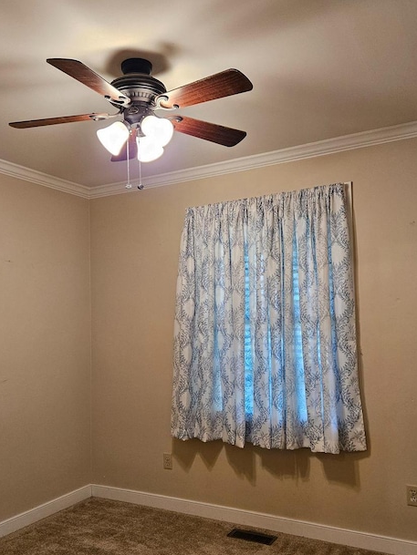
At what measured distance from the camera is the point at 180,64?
2411 millimetres

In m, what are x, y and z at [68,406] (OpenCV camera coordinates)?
(-1.09, 1.02, 4.05)

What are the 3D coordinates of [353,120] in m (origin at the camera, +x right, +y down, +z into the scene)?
(0.82, -0.89, 3.15)

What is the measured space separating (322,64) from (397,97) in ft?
1.99

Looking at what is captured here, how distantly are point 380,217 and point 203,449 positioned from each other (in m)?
1.99

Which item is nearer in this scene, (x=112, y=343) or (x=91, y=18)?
(x=91, y=18)

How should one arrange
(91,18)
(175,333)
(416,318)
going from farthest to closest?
(175,333) → (416,318) → (91,18)

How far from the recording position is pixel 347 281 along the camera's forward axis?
3.30 m

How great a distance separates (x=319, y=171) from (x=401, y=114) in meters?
0.62

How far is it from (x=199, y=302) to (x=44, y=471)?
1.70 metres

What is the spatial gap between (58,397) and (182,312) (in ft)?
3.90

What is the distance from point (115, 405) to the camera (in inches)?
164

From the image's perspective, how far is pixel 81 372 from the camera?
4.22 metres

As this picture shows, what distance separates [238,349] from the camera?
3.56 meters

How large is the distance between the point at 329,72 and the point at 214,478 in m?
2.71

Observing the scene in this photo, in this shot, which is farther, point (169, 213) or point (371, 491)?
point (169, 213)

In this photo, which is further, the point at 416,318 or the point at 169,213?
the point at 169,213

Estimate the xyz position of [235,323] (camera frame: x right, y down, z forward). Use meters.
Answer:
(0.18, 0.31, 3.62)

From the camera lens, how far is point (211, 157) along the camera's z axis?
3675 millimetres

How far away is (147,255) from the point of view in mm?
4131

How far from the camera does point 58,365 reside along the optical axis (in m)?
4.00

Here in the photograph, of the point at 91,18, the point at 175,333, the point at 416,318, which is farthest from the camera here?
the point at 175,333

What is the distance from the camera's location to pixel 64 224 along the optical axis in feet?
13.7
